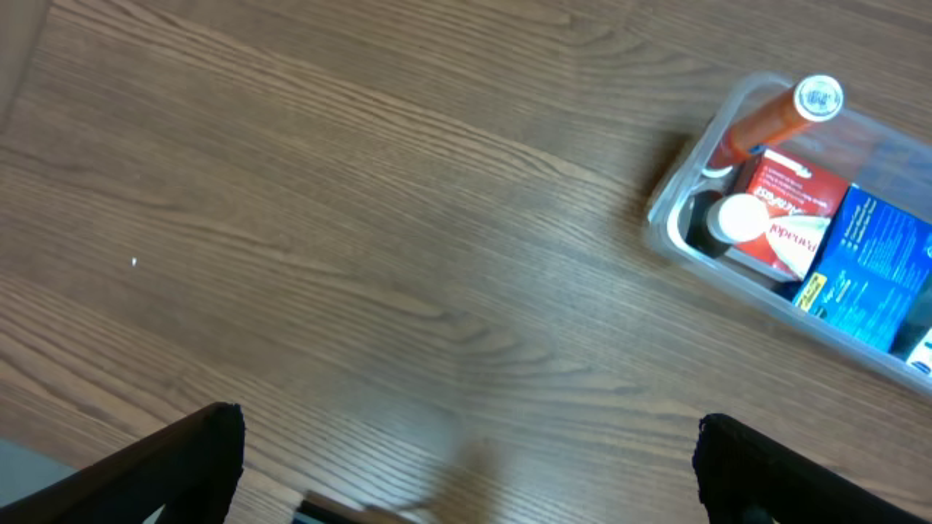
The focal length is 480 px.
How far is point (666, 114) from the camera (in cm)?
40.8
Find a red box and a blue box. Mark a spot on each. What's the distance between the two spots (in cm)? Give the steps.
Red box: pixel (801, 189), depth ≈ 36.6 cm
Blue box: pixel (871, 267), depth ≈ 35.8 cm
Offset in the image plane ≈ 7.7 cm
Depth offset = 36.6 - 35.8 = 0.8 cm
Distance = √(offset in the image plane² + depth offset²) = √(7.7² + 0.8²) = 7.7 cm
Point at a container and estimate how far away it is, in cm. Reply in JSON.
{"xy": [859, 147], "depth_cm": 33.3}
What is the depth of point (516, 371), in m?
0.411
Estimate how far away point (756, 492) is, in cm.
7.6
